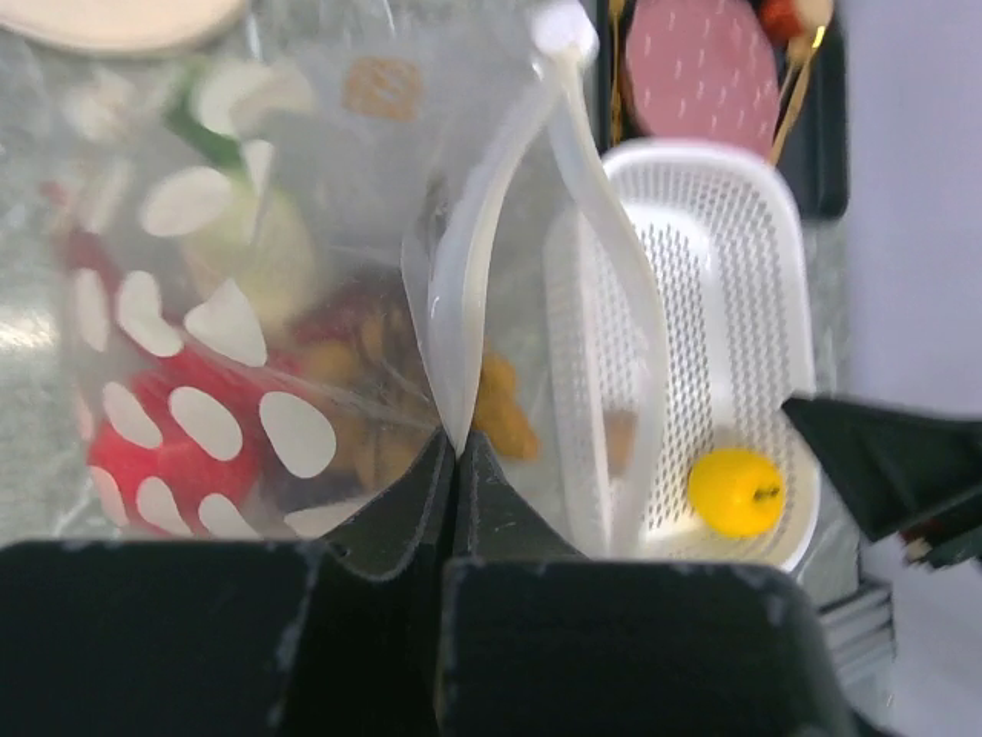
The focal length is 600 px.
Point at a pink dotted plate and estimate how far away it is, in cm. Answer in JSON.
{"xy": [697, 54], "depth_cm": 56.3}
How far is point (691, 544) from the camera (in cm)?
55.2
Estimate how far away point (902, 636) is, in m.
0.726
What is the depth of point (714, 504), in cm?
52.2
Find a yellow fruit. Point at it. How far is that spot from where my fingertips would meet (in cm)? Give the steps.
Where the fingertips would meet: pixel (464, 444), depth ≈ 14.9 cm
Yellow fruit: pixel (734, 484), depth ≈ 51.3 cm
Ahead = object depth - fingertip depth = 51.3 - 14.9 = 36.4 cm
Right of the fingertips ≈ 21.6 cm
Down from the fingertips ≈ 7.8 cm
Straight-line distance = √(ahead² + right² + down²) = √(36.4² + 21.6² + 7.8²) = 43.0 cm
